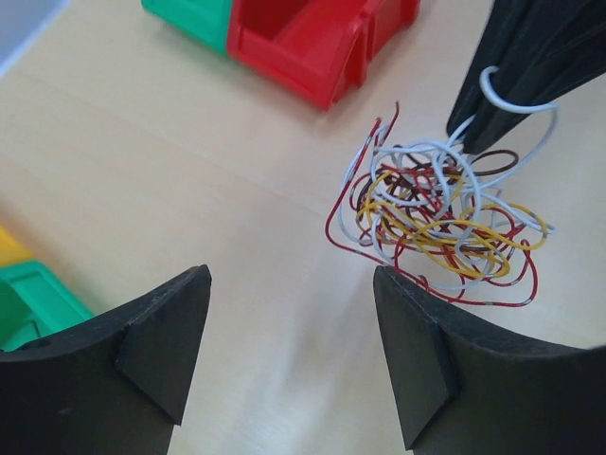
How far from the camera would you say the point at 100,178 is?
1.164ft

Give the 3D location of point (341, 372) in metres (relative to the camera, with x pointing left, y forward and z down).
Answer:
(-0.026, 0.271, 0.102)

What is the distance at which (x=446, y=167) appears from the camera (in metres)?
0.147

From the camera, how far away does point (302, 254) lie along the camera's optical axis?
0.997 ft

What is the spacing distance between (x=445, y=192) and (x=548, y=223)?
194 millimetres

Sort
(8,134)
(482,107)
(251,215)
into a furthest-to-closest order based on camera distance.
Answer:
(8,134), (251,215), (482,107)

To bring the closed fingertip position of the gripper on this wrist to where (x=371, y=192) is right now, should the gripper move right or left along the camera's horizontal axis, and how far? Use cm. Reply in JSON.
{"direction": "right", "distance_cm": 3.6}

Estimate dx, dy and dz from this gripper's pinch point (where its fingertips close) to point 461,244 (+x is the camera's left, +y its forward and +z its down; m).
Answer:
(-0.070, 0.003, -0.012)

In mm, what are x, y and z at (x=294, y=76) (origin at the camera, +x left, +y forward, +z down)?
(10, 320, -135)

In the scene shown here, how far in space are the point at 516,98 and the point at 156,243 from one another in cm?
28.9

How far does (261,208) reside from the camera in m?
0.322

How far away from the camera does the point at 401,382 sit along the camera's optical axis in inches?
4.53

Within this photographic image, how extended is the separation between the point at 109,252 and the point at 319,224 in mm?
189

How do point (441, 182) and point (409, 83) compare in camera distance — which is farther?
point (409, 83)

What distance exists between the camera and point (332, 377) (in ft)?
0.888

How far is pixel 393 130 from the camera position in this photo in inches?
13.02

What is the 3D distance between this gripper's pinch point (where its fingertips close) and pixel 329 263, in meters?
0.151

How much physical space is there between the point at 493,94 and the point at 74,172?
0.376m

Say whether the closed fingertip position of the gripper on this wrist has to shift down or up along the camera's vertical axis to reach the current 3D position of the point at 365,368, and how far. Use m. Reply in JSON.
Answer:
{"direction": "down", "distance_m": 0.083}

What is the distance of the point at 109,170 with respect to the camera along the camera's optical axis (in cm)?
35.7

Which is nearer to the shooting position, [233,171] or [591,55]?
[591,55]

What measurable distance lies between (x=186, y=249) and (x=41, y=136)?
21.7cm

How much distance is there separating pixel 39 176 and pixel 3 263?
120 millimetres

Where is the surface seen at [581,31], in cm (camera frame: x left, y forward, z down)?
(-8.8, 11.7, -6.4)

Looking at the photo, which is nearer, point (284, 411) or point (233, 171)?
point (284, 411)

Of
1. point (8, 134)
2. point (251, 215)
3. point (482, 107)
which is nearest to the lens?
point (482, 107)

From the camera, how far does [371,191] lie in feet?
0.550
